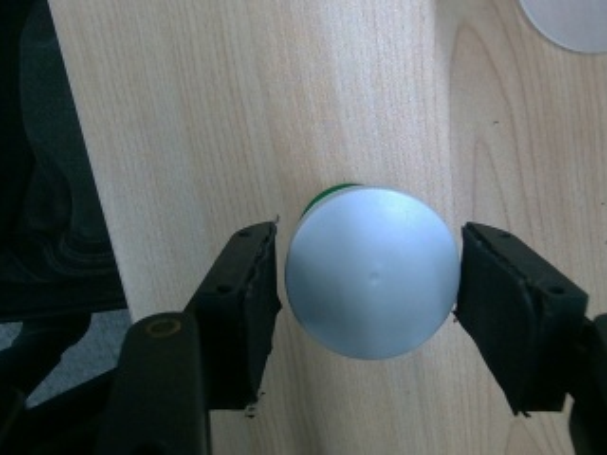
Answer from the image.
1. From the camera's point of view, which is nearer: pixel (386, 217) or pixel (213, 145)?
Weighing pixel (386, 217) against pixel (213, 145) for camera distance, the nearer is pixel (386, 217).
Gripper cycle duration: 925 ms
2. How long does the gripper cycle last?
925 ms
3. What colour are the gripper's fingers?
Black
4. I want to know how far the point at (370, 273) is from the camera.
The camera sees the point at (370, 273) at a depth of 8.4 cm.
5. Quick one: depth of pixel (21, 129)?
From the look of it, pixel (21, 129) is 21.3 cm from the camera.
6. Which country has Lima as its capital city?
Peru
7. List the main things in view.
Round-topped object, black gripper fingers, wooden surface
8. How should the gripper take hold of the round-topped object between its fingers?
Close gently on both sides
